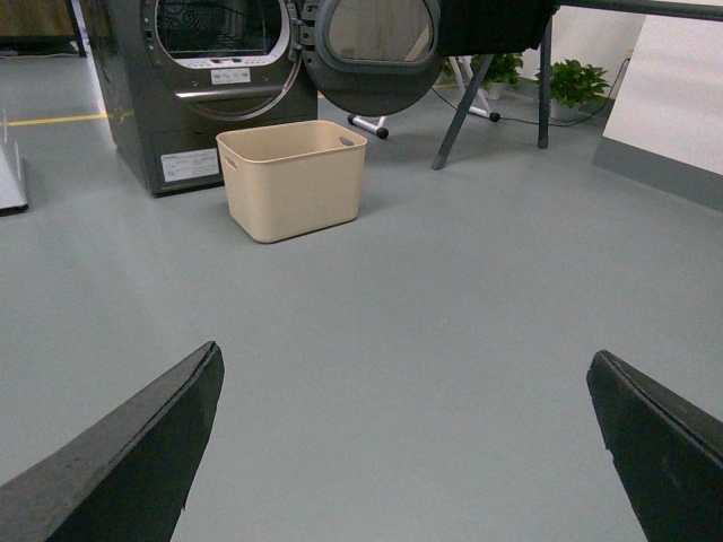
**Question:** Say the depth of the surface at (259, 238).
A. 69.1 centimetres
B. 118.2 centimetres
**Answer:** B

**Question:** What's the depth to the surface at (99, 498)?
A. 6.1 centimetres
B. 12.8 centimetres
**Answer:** A

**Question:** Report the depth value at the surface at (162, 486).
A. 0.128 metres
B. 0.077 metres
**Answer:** B

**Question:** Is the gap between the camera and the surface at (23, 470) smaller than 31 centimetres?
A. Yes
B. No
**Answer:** B

